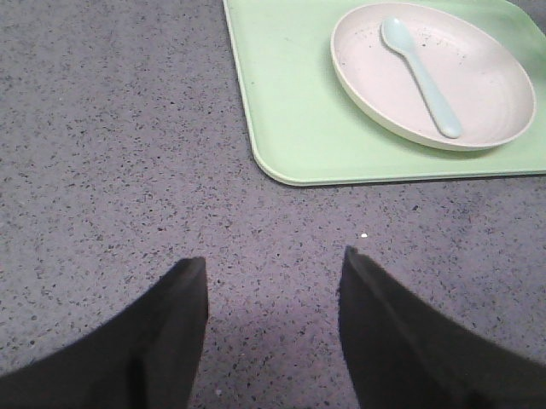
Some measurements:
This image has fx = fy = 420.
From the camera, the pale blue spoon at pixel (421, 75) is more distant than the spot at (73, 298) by 16.7cm.
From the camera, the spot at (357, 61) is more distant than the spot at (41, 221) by 14.8cm.
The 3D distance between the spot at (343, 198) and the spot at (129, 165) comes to 16.2cm.
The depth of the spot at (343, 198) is 32.4cm.
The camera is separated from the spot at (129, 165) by 30.5cm.
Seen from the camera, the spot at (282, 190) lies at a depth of 31.7cm.
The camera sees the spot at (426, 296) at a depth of 28.9cm.
